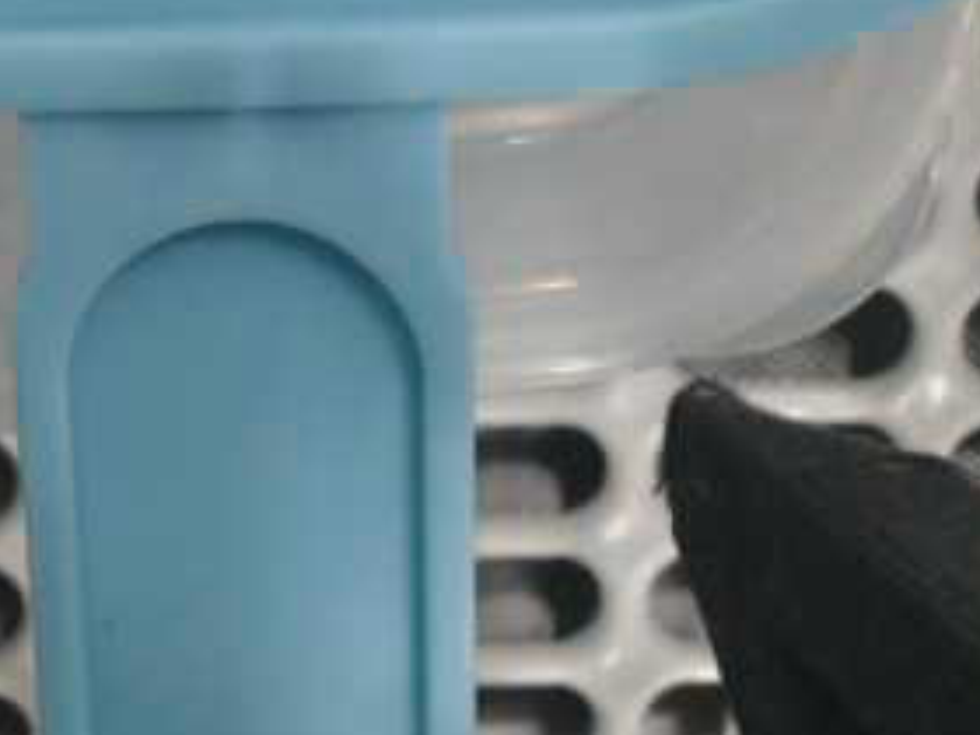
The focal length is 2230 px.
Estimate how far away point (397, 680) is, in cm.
13.3
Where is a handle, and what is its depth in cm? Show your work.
Location: (250, 684)
Opposite edges: (34, 621), (472, 611)
Apparent size = sqrt((472 - 34)^2 + (621 - 611)^2) = 438 px
True size: about 2.6 cm
Depth = focal length * true size / apparent size = 2230 * 2.6 / 438 = 13.2 cm
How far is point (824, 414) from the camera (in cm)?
22.0
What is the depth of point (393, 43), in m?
0.12
